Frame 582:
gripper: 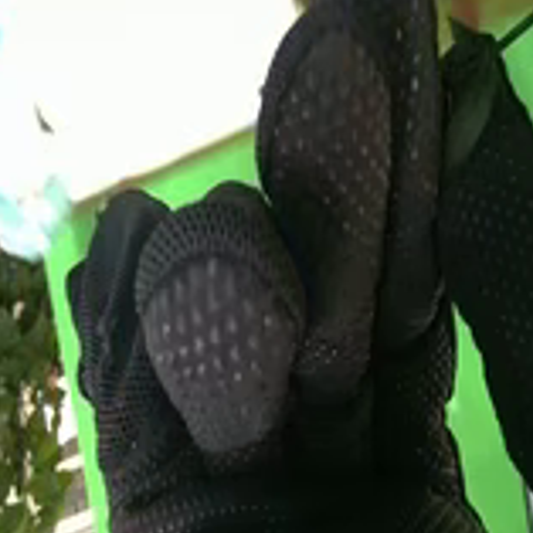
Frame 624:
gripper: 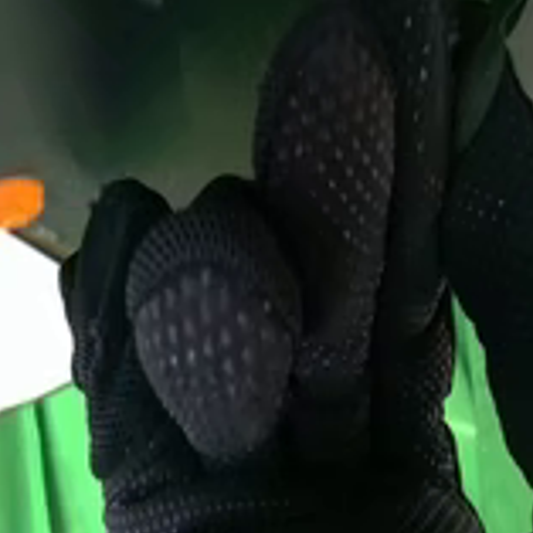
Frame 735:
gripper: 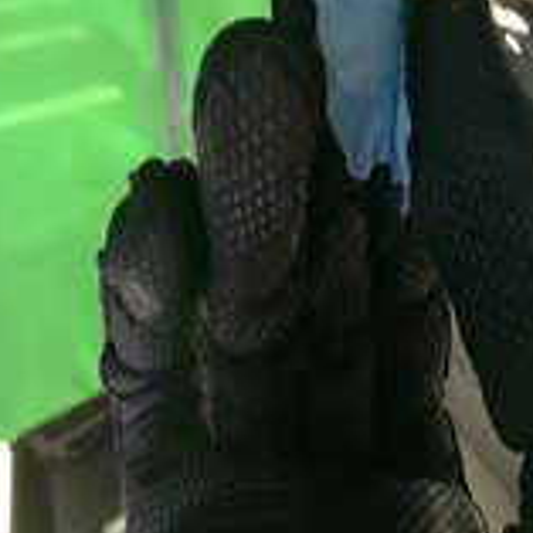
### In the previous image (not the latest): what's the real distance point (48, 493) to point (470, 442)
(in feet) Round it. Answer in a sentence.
The segment joining point (48, 493) and point (470, 442) has a length of 4 ft.

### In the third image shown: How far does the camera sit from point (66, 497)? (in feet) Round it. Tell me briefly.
The z-distance from the camera to point (66, 497) is 8 ft.

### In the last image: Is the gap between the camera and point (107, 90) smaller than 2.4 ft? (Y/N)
N

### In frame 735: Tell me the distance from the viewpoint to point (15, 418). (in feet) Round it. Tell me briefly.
The depth of point (15, 418) is 4 ft.

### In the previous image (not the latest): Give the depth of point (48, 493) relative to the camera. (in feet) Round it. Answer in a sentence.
The distance between the camera and point (48, 493) comes out to 4 ft.

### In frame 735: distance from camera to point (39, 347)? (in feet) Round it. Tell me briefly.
The range from the camera to point (39, 347) is 4 ft.

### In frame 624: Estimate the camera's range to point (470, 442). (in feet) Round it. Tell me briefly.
The camera sees point (470, 442) at a depth of 4 ft.

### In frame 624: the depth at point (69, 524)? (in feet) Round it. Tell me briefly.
The z-distance from the camera to point (69, 524) is 4 ft.

